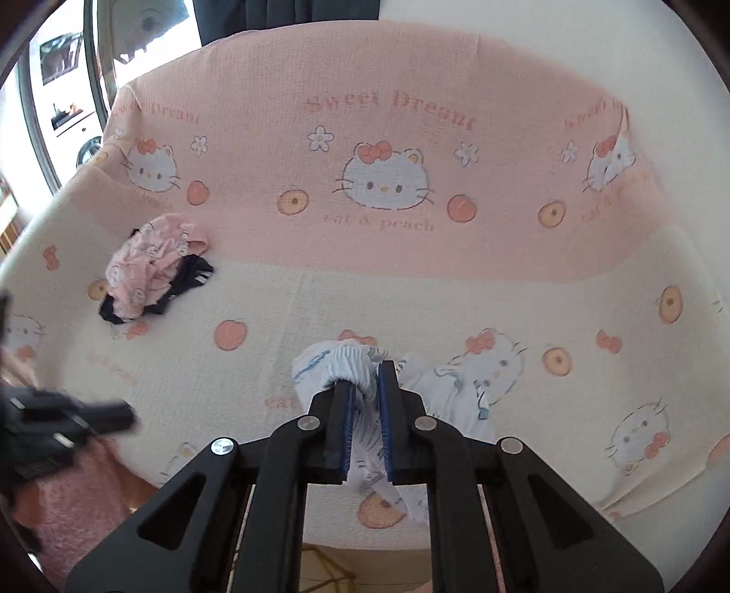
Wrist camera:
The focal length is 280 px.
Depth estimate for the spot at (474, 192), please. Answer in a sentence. The camera is separated from the spot at (474, 192) by 504 millimeters.
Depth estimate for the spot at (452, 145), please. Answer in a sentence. The camera is separated from the spot at (452, 145) by 460 millimeters.
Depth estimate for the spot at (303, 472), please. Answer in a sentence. The camera is separated from the spot at (303, 472) by 63 millimeters.
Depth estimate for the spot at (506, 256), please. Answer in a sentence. The camera is separated from the spot at (506, 256) by 495 millimeters.
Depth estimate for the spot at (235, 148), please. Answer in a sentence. The camera is separated from the spot at (235, 148) by 476 millimeters.
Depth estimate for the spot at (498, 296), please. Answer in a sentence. The camera is separated from the spot at (498, 296) by 453 millimeters.
